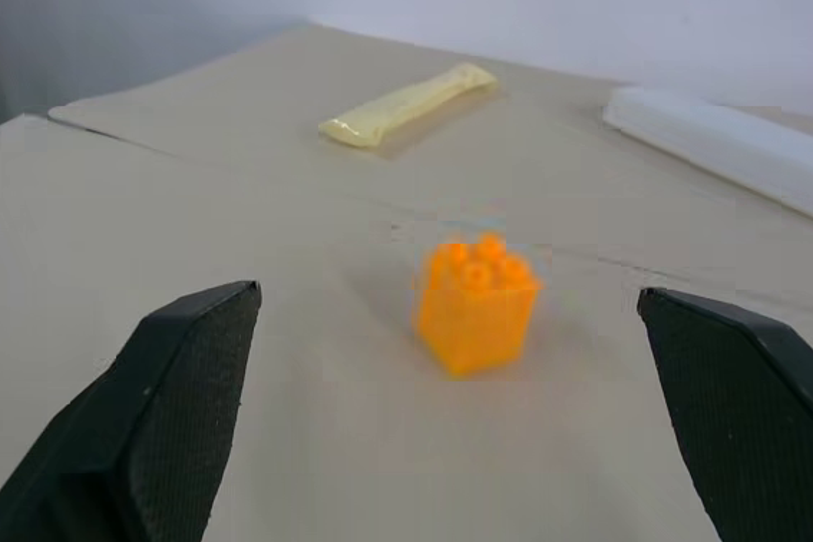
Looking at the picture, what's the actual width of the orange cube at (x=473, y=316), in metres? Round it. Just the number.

0.04

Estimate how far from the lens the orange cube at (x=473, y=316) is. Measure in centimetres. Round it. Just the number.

20

